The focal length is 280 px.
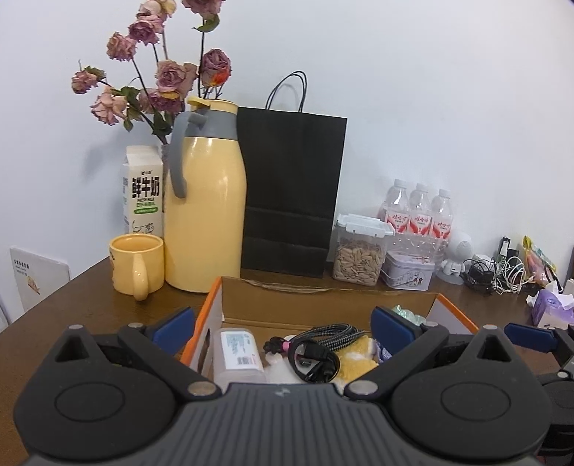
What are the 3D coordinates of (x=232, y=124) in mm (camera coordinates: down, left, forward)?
(-177, 88, 420)

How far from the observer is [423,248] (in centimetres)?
61.0

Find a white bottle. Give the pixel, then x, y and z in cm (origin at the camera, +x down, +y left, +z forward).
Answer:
(239,354), at (10.2, 4.0, 21.6)

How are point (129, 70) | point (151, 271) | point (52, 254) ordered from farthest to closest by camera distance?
point (52, 254) > point (129, 70) > point (151, 271)

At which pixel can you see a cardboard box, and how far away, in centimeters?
[212,311], 28.9 centimeters

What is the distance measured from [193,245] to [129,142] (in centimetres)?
42.9

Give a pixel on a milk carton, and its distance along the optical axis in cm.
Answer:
(143, 193), 48.0 cm

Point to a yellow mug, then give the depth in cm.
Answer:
(136, 265), 35.1 cm

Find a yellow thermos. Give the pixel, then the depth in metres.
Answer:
(206, 215), 0.408 metres

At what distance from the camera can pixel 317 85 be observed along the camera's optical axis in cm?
58.0

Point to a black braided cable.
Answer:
(315,348)

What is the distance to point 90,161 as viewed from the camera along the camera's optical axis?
0.632 metres

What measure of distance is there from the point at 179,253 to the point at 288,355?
0.264 meters

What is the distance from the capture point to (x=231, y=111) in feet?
1.341

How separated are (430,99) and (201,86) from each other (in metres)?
0.539

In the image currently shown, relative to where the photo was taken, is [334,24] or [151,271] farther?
[334,24]

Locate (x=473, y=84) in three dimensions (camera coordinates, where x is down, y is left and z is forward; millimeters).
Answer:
(-412, -512, 549)

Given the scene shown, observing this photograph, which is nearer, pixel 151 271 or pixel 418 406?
pixel 418 406

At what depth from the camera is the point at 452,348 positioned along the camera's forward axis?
7.7 centimetres

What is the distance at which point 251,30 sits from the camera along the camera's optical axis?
21.36 inches

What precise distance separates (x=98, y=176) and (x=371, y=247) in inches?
29.22

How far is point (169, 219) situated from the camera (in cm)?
41.3

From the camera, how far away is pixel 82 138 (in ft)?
2.019
